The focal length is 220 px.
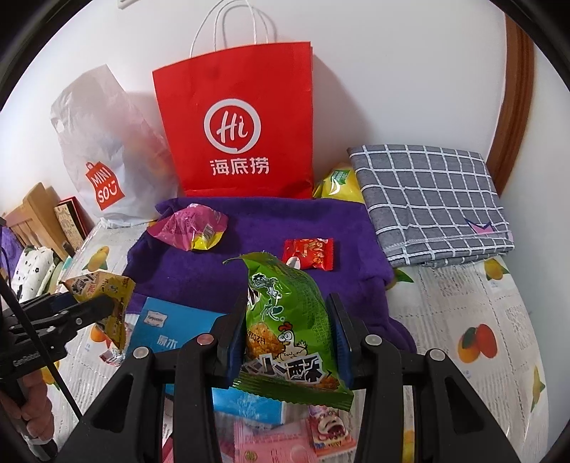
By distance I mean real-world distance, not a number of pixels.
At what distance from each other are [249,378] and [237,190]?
30.3 cm

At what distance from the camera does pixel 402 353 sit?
72mm

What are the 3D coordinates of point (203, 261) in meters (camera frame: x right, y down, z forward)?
(-0.120, 0.027, 0.291)

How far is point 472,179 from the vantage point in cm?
32.0

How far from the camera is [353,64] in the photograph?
0.890 feet

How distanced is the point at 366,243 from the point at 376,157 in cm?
17.0

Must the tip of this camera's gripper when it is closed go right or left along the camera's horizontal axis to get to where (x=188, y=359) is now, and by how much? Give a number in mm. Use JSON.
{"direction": "left", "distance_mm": 37}

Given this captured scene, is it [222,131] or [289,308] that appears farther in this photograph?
[222,131]

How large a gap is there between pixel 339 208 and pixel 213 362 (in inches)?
11.52

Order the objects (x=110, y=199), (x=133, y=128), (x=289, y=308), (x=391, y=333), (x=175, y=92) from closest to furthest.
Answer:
(x=289, y=308)
(x=391, y=333)
(x=175, y=92)
(x=133, y=128)
(x=110, y=199)

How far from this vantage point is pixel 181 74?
0.20 m

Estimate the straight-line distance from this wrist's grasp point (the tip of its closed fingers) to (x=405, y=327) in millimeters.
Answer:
162

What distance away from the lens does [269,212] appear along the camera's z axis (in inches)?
13.48

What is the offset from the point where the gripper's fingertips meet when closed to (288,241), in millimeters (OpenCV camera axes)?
(-3, -38, 171)

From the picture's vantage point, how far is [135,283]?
24.3cm

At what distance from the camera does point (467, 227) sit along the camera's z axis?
0.28m

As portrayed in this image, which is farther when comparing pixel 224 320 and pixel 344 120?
pixel 344 120

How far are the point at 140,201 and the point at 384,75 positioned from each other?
0.49m

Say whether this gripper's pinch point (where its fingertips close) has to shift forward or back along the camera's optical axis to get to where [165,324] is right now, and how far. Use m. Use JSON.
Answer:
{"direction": "forward", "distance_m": 0.036}

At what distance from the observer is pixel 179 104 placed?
0.774 ft

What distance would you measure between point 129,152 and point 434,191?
521 millimetres

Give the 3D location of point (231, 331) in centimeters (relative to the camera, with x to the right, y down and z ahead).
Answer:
(-2.4, 3.6, 8.2)

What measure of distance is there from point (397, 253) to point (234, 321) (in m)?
0.24

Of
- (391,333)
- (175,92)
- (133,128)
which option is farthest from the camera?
(133,128)

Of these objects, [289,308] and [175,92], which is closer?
[289,308]

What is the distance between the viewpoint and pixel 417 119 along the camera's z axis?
0.33 meters

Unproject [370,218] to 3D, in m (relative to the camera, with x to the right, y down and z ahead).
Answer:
(0.116, -0.034, 0.298)
